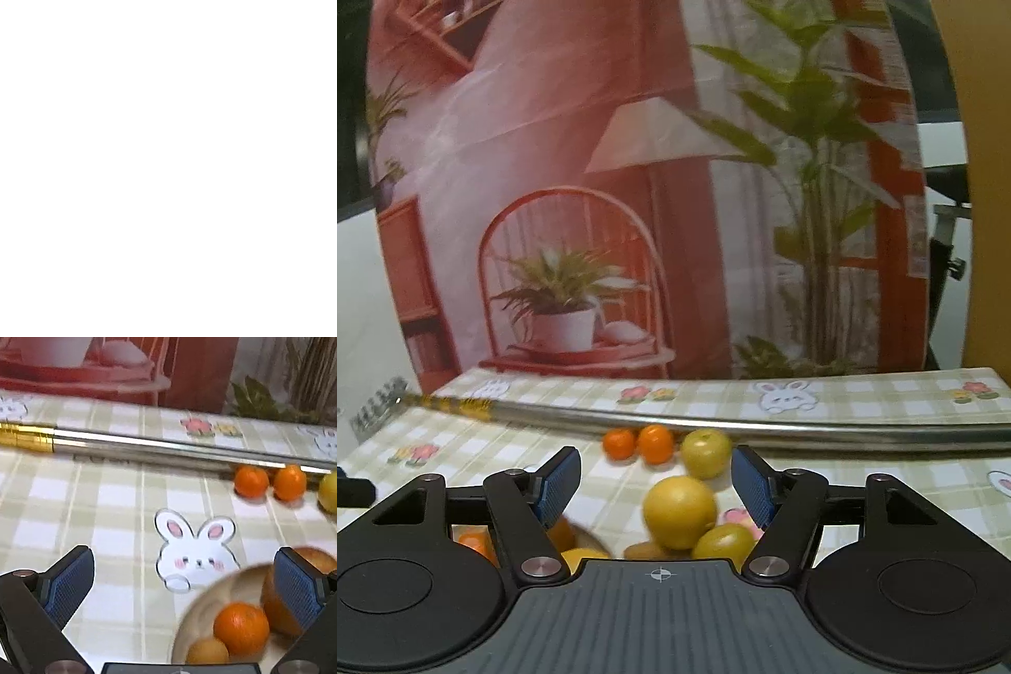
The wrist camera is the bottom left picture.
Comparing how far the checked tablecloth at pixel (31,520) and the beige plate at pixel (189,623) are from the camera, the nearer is the beige plate.
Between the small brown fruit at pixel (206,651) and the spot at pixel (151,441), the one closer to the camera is the small brown fruit at pixel (206,651).
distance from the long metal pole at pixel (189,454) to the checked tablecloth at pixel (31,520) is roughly 16.9 cm
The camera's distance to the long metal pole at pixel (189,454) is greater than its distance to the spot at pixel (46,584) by 28.9 cm.
